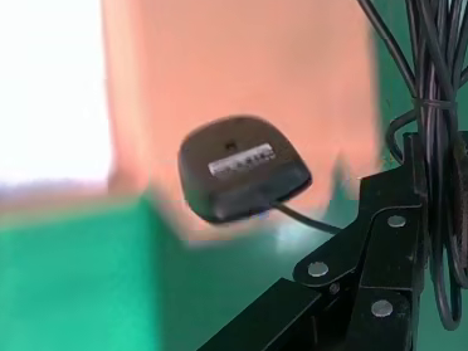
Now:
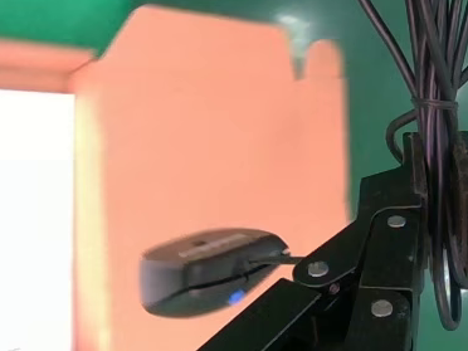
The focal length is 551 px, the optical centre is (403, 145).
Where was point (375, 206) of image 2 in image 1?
on the gripper
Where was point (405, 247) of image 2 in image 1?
on the gripper
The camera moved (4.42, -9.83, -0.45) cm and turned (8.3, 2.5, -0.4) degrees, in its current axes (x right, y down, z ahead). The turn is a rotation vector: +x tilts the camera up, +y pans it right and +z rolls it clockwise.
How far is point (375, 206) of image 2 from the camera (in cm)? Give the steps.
Match in image 1: it moves with the camera, so can't triangulate
Estimated depth: about 12.2 cm
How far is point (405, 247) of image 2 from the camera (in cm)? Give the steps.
Match in image 1: it moves with the camera, so can't triangulate
Estimated depth: about 10.7 cm
